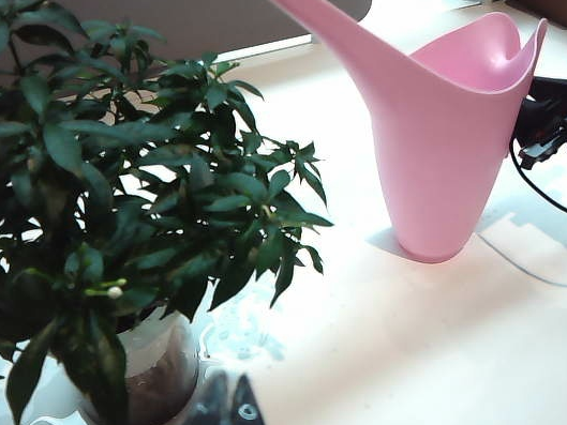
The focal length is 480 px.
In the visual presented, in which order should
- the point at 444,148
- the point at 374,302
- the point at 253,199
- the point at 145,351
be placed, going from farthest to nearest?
the point at 374,302 → the point at 444,148 → the point at 145,351 → the point at 253,199

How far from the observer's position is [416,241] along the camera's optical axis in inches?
20.08

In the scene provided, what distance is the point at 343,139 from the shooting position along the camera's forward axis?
674mm

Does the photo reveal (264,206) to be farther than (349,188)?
No

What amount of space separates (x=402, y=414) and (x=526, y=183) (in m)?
0.36

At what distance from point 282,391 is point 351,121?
0.41 m

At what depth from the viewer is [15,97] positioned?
0.17 m

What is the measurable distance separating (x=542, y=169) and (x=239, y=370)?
1.546 feet

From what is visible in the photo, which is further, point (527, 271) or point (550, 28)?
point (550, 28)

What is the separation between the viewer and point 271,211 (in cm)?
18.9

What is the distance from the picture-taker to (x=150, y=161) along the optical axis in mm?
195

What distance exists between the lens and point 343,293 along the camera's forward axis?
19.73 inches

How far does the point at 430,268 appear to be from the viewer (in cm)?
52.7

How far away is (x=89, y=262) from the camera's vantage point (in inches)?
5.79

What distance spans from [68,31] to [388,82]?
9.08 inches

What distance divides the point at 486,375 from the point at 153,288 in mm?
384

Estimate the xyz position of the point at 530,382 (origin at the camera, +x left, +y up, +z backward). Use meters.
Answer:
(-0.220, -0.152, -0.442)

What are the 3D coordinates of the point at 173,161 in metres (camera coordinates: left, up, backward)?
(0.045, 0.021, -0.197)

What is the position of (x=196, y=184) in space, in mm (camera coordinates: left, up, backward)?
(35, 11, -196)

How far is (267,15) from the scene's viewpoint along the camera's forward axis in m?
0.79

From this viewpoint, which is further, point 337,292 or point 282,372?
point 337,292

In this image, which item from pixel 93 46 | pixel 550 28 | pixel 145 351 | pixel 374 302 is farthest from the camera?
pixel 550 28

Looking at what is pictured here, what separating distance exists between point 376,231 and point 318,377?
190 mm
